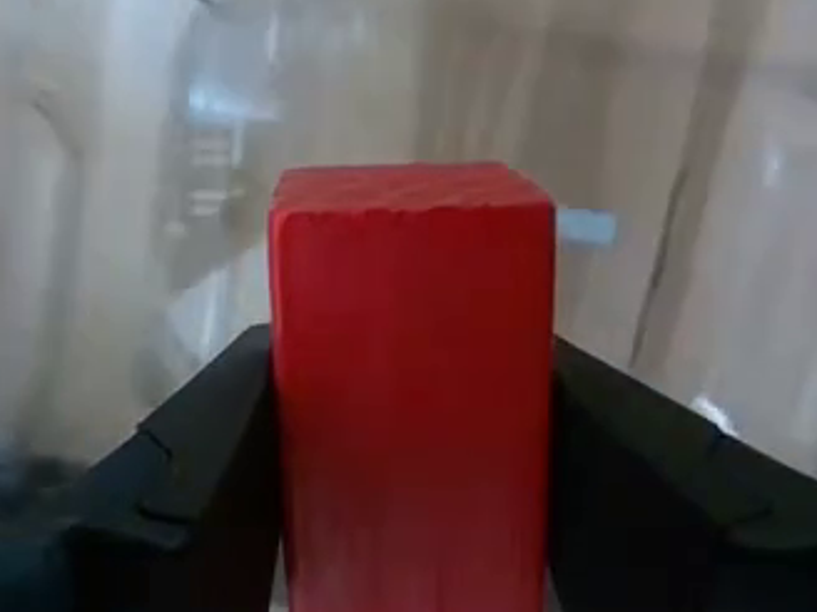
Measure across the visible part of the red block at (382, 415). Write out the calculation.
Physical span ≈ 2.8 cm
Opposite edges: (280, 415), (546, 415)
Apparent span = 546 − 280 = 266 px
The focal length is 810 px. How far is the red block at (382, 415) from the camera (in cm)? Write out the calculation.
Distance = focal length × physical span ÷ apparent span = 810 × 2.8 ÷ 266 = 8.5 cm
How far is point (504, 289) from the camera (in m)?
0.080
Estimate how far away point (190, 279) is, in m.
0.251
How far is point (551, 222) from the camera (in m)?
0.079
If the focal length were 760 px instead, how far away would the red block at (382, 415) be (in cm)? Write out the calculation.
Distance = focal length × physical span ÷ apparent span = 760 × 2.8 ÷ 266 = 8.0 cm
